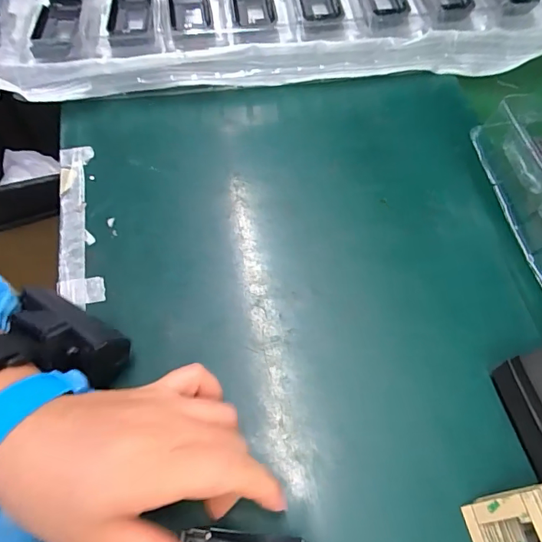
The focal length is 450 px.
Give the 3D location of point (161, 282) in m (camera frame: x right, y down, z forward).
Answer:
(-0.078, 0.009, 0.326)

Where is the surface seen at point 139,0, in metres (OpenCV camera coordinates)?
(-0.115, -0.237, 0.416)

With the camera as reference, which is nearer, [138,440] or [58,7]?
[138,440]

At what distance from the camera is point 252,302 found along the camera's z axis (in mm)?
315

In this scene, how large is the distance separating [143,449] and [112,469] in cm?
1.5

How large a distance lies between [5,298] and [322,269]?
203 mm

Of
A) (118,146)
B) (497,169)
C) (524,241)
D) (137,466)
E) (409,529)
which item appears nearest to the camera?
(137,466)

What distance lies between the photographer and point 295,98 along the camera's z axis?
16.51 inches

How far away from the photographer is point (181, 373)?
0.255 meters

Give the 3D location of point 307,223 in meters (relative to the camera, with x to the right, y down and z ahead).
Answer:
(0.029, -0.036, 0.351)

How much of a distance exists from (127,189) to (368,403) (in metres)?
0.246

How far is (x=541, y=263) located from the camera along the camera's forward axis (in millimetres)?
285

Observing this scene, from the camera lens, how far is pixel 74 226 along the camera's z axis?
0.347 metres

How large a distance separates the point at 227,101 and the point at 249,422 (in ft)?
0.950

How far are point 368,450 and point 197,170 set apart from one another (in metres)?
0.252

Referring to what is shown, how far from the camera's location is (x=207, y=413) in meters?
0.236

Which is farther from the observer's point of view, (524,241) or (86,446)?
(524,241)

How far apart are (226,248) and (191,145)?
0.110 m

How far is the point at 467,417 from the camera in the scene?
266 millimetres

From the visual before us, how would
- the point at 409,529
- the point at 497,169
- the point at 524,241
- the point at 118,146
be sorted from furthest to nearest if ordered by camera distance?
the point at 118,146, the point at 497,169, the point at 524,241, the point at 409,529

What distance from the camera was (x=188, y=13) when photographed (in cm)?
42.3

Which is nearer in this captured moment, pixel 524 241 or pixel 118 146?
pixel 524 241

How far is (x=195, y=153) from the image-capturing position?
1.268ft
